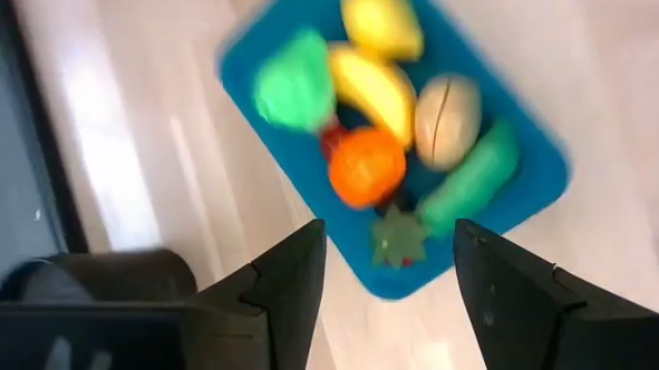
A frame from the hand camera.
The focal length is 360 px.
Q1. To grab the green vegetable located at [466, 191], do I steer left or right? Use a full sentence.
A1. Relative to the end effector, the green vegetable located at [466, 191] falls on the right.

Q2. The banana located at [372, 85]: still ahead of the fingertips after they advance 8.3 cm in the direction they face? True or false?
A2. true

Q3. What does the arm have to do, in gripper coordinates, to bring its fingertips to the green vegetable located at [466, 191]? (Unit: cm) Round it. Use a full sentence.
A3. It's 5 cm to the right, 2 cm down and 9 cm forward.

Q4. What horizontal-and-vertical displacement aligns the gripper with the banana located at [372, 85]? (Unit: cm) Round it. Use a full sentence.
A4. To aim the arm at the banana located at [372, 85], jog it 0 cm to the left and 3 cm up.

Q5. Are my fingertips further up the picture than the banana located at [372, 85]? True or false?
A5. False.

